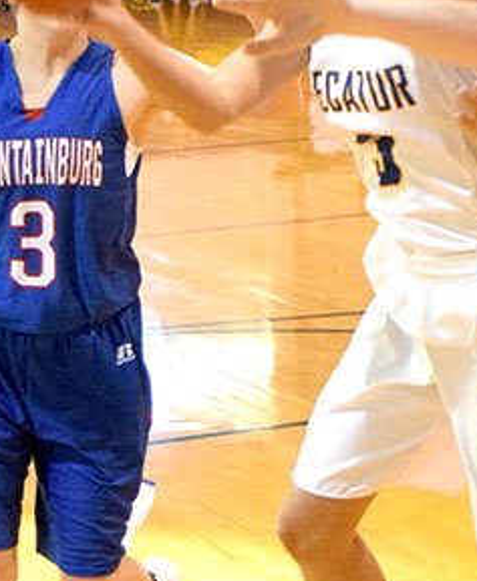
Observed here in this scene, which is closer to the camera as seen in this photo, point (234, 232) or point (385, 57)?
point (385, 57)

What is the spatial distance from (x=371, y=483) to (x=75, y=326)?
0.77 meters

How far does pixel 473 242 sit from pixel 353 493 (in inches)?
20.1

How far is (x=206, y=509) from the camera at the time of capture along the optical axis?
6180 mm

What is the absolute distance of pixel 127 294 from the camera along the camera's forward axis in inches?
168

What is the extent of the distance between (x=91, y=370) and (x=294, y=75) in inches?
38.4

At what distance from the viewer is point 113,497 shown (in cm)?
425

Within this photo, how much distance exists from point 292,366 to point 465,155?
4.31 meters

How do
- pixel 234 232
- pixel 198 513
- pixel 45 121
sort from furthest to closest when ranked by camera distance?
pixel 234 232
pixel 198 513
pixel 45 121

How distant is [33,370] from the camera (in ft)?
13.7

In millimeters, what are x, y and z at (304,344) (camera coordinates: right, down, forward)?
(246, 201, 8001)

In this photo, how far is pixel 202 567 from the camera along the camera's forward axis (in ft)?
18.6

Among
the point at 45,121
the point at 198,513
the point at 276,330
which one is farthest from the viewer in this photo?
the point at 276,330

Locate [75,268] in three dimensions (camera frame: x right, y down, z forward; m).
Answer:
(-0.31, -0.04, 4.17)

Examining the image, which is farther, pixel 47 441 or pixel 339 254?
pixel 339 254

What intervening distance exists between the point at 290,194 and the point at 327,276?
7.26 feet

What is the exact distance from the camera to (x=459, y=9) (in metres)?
2.80

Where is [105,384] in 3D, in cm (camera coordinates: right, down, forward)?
(-26, 18, 421)

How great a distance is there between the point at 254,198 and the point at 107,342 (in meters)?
7.13

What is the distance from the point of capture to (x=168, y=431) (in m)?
7.05

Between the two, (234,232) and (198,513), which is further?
(234,232)

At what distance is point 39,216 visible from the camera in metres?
4.14

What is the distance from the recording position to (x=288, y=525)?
377cm
